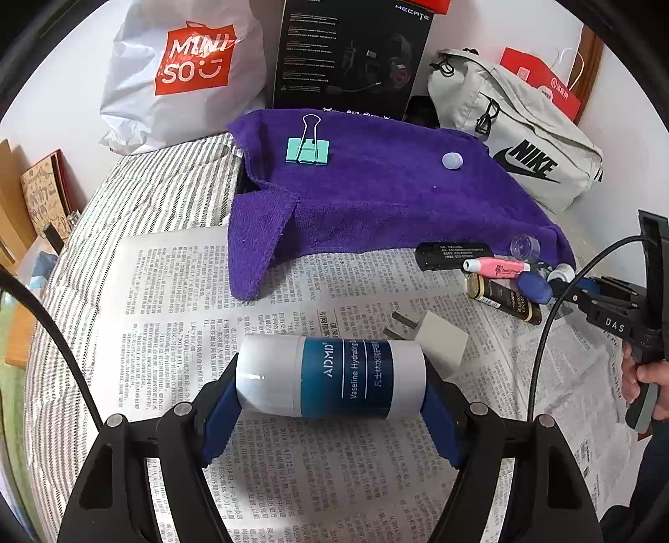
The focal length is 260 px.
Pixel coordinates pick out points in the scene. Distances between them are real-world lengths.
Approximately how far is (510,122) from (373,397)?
1.425ft

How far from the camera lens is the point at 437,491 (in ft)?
0.30

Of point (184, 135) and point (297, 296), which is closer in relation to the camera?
point (297, 296)

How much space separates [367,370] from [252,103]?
36.1 cm

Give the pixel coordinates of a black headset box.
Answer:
[351, 54]

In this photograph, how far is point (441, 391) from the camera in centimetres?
8.1

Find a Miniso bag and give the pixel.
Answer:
(184, 71)

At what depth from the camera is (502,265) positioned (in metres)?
0.18

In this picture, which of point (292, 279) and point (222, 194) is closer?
point (292, 279)

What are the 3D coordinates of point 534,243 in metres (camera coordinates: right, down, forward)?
(0.189, -0.043, 0.180)

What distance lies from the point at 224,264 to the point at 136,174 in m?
0.20

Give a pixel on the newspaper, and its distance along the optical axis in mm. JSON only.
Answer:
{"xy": [176, 284], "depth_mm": 142}

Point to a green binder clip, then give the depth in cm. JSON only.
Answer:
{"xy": [308, 149], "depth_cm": 22.9}

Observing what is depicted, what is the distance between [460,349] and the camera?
11.9 centimetres

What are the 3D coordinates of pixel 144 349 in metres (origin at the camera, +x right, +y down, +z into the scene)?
(-0.105, 0.034, 0.115)

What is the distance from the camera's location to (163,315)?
129 millimetres

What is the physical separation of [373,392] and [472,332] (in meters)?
0.11

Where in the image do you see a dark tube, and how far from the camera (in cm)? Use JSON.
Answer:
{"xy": [504, 299], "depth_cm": 16.6}

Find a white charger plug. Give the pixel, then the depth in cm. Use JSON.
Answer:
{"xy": [439, 341], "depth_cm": 12.1}

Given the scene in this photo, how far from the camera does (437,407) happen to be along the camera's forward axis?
3.03 inches

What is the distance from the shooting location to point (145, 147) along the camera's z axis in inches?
9.12

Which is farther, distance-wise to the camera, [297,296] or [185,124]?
[185,124]

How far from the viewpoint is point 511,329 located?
0.16 metres
